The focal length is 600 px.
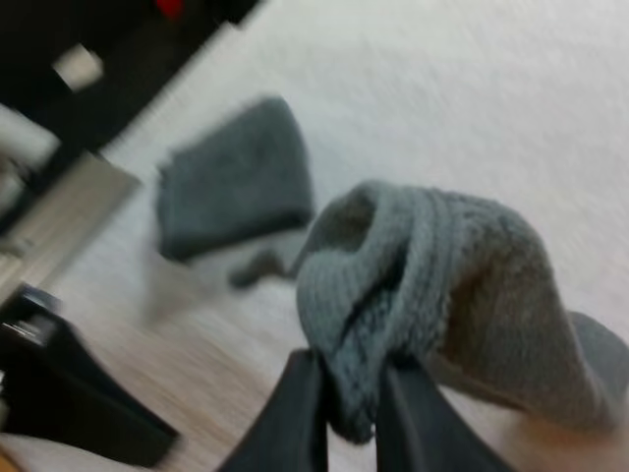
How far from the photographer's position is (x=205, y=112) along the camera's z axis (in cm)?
63.3

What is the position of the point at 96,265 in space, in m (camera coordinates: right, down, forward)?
(-0.203, 0.019, 0.545)

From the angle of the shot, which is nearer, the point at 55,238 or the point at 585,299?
the point at 585,299

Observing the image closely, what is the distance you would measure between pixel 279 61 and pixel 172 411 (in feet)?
1.277

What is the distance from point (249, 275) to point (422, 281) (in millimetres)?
400

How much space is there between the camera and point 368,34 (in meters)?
0.646

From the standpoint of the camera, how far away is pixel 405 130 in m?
0.559

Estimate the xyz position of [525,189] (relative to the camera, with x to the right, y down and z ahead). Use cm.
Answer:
(16.6, -4.6, 49.2)

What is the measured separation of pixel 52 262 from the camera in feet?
1.824

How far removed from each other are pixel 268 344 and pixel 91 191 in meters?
0.261

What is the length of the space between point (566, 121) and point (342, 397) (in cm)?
48.0

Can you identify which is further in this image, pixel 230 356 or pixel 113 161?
pixel 113 161

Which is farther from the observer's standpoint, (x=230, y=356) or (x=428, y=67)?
(x=428, y=67)

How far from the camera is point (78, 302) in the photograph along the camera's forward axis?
526 mm

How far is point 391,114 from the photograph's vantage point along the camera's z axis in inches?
22.58

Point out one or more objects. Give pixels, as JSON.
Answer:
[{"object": "held towel", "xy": [441, 265]}]

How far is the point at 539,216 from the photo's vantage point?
474mm

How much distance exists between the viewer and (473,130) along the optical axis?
1.767 ft
